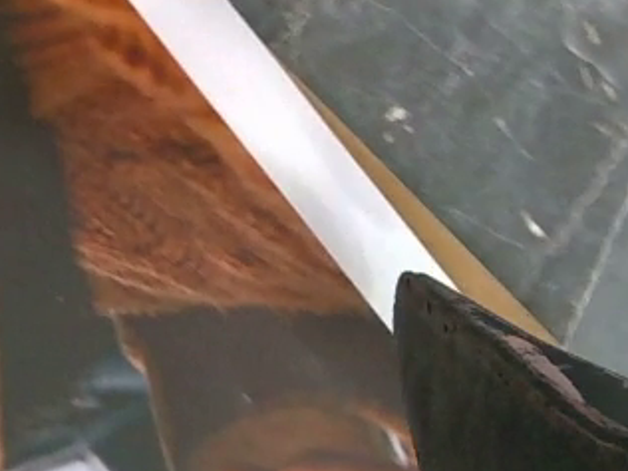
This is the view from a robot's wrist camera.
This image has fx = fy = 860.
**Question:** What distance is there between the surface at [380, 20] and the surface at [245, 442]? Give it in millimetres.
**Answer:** 98

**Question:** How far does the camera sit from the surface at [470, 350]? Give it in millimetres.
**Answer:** 119

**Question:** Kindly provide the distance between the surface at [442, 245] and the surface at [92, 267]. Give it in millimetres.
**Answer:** 77

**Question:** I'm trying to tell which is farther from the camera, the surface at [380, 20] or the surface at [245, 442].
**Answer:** surface at [245, 442]

